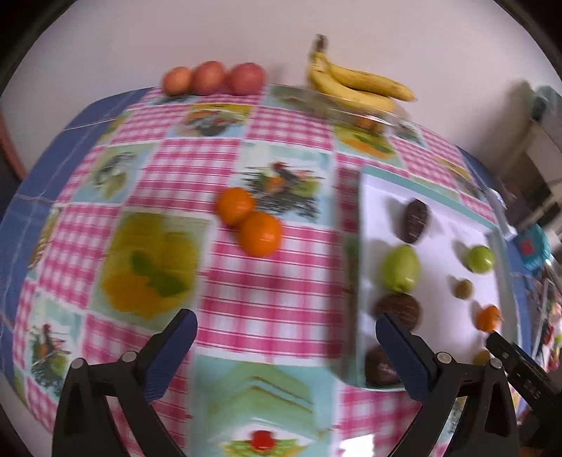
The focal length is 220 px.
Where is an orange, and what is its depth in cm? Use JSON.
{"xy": [260, 230], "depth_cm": 16.9}
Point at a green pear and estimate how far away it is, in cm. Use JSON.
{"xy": [400, 269], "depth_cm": 16.2}
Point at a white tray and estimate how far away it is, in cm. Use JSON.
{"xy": [455, 229], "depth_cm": 24.5}
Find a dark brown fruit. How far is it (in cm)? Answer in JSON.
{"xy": [404, 305], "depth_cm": 15.5}
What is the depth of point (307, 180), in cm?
24.2
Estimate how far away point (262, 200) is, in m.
0.221
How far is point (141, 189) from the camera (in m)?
0.209
